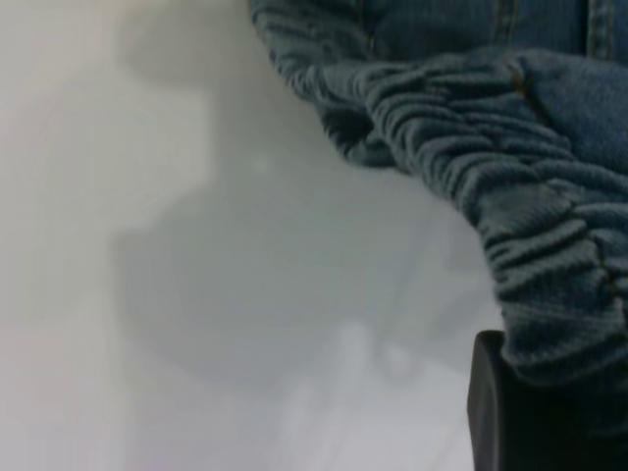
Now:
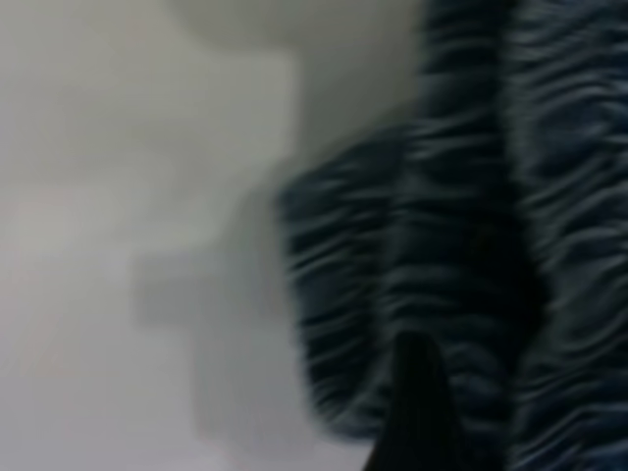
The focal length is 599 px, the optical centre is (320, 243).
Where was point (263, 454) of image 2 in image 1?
[160, 29]
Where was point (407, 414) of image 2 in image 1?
on the gripper
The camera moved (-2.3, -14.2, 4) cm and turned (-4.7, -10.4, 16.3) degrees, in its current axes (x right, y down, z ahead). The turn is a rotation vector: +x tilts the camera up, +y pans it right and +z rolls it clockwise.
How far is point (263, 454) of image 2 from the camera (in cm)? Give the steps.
Same point in image 1: (160, 29)
Lens distortion: small
Without the rotation = (160, 29) rotated by (4.7, 10.4, -16.3) degrees = (209, 21)
Disparity in y = 21 - 454 = -433 px
Pixels from centre = 21 - 243 = -222 px
Depth = (focal length × move down - pixels from centre × move ahead) / disparity = (599 × (-14.2) - (-222) × 4) / (-433) = (-8505.8 - (-888)) / (-433) = -7617.8 / (-433) = 17.6 cm
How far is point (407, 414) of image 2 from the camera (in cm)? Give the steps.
Same point in image 1: it moves with the camera, so can't triangulate
Estimated depth ≈ 9.3 cm
